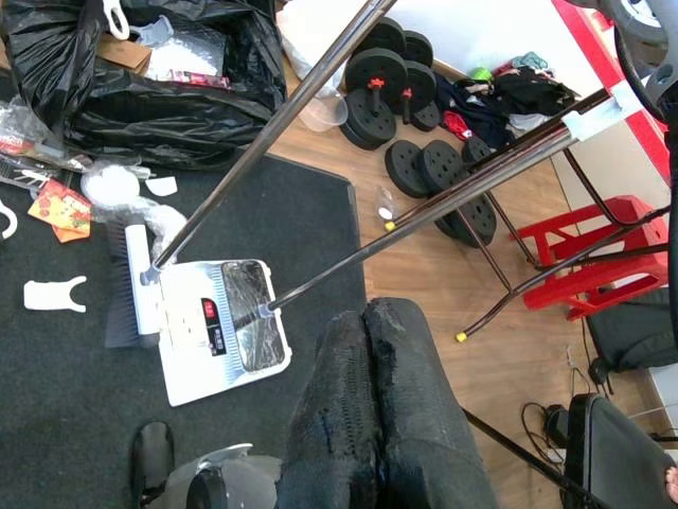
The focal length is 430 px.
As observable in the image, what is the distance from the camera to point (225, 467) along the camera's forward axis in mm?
449

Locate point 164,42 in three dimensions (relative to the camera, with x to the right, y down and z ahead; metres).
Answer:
(-0.353, -0.406, 0.830)

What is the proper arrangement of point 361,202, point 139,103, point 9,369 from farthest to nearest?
point 361,202, point 139,103, point 9,369

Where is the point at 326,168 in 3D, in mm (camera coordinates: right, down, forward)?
(-51, -226, 1165)

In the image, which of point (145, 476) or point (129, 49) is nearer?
point (145, 476)

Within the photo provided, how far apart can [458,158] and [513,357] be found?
69.4cm

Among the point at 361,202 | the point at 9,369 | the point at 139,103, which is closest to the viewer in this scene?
the point at 9,369

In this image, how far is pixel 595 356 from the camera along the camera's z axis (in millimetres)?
1761

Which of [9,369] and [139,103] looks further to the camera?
[139,103]

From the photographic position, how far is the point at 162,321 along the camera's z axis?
0.753 meters

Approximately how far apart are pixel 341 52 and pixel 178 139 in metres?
0.527

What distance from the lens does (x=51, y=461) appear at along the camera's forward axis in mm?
620

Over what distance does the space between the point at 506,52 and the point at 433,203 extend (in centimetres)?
80.9

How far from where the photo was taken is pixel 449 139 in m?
1.598

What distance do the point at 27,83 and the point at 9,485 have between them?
0.567 metres

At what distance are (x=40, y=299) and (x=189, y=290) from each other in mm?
231

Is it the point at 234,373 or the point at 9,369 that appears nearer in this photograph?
the point at 9,369

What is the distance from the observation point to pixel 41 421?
2.060ft

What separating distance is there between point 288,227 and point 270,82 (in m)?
0.322

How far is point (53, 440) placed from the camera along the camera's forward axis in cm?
62.9

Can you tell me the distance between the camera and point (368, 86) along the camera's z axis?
1.285 meters

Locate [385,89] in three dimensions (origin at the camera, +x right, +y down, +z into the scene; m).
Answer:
(0.121, -0.496, 1.313)

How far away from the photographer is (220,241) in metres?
0.892
